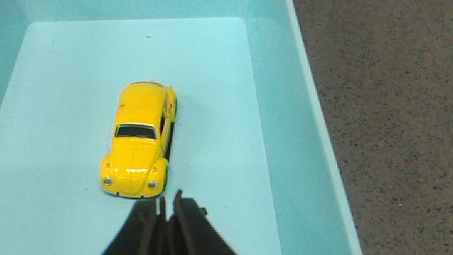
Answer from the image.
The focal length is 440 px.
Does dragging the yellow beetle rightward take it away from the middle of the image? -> No
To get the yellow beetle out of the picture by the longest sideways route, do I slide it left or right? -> Right
